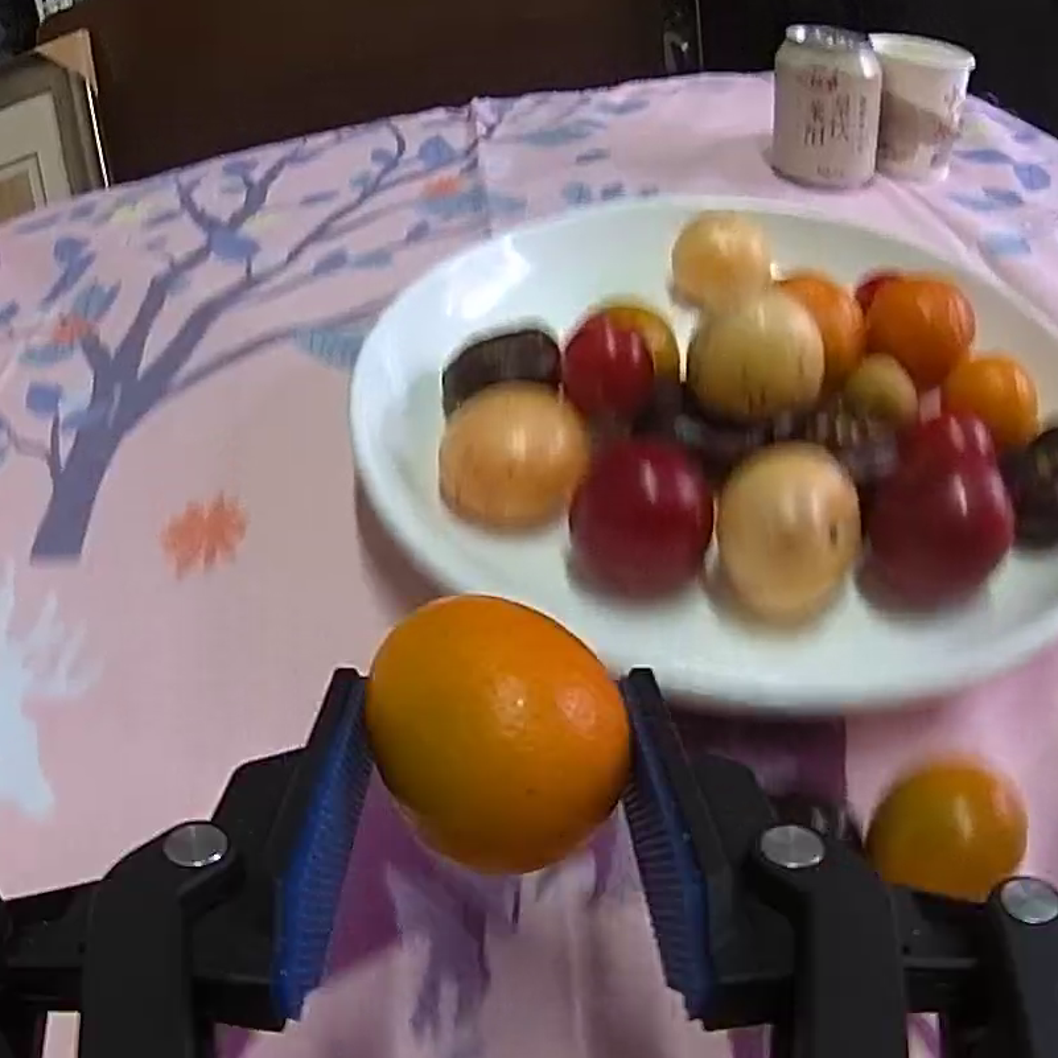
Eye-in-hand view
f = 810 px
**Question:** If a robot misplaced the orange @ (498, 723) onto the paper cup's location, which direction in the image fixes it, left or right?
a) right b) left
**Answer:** b

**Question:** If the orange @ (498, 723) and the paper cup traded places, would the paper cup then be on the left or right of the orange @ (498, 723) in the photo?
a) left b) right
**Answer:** a

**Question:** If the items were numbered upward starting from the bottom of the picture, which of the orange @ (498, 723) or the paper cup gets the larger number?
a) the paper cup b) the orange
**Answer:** a

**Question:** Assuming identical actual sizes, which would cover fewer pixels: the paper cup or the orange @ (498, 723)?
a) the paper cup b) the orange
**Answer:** a

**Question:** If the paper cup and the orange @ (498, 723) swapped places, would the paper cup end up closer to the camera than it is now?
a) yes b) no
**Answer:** a

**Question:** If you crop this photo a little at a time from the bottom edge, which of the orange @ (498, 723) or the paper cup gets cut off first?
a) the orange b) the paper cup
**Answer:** a

